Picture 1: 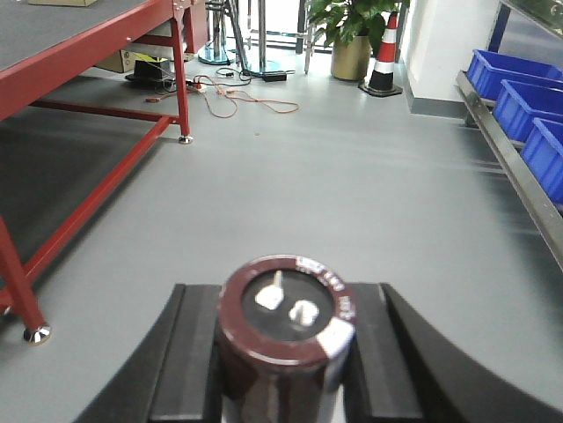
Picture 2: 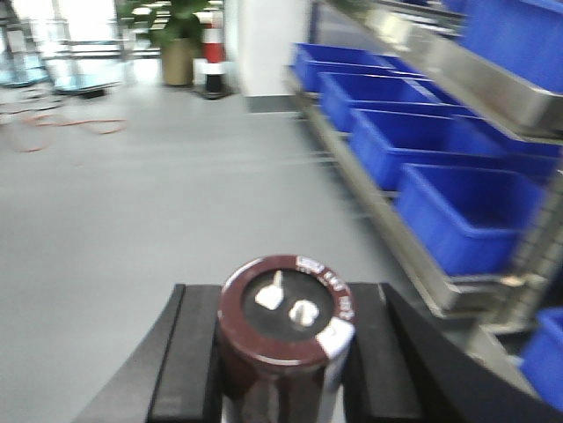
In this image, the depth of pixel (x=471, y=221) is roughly 5 ft.
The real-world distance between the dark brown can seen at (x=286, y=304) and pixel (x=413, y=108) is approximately 6 ft.
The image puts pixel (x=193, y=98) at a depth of 9 ft.
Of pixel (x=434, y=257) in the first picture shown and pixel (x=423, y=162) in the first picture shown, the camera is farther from pixel (x=423, y=162) in the first picture shown.
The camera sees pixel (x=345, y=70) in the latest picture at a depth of 7 ft.
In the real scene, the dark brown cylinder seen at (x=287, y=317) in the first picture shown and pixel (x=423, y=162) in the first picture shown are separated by 8 ft, point to point.
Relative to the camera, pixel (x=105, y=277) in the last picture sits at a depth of 5 ft.
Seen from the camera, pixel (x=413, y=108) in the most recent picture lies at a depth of 6 ft.
